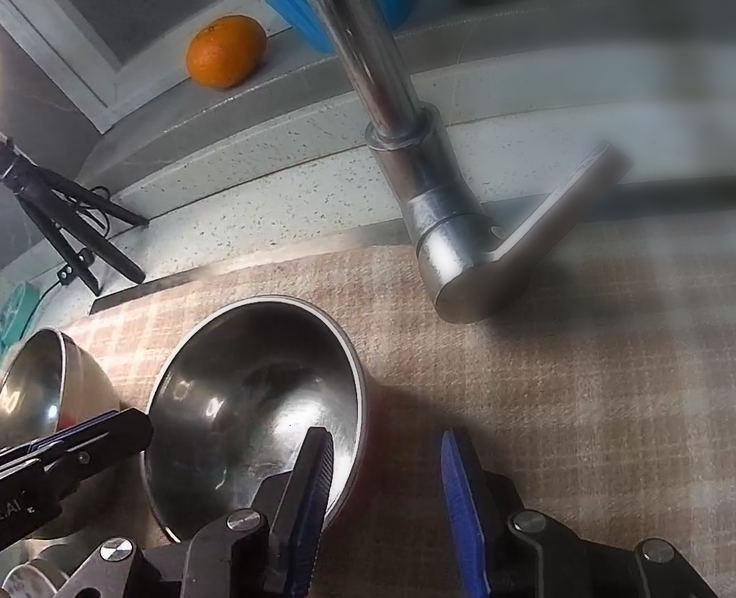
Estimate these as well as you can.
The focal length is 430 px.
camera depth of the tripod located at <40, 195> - 308 millimetres
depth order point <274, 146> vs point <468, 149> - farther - point <274, 146>
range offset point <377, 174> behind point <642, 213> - 113 millimetres
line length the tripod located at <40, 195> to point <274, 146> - 231 millimetres
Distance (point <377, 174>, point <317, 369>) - 197 millimetres
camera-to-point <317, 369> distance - 181 millimetres
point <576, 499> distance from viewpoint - 142 millimetres
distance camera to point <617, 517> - 131 millimetres
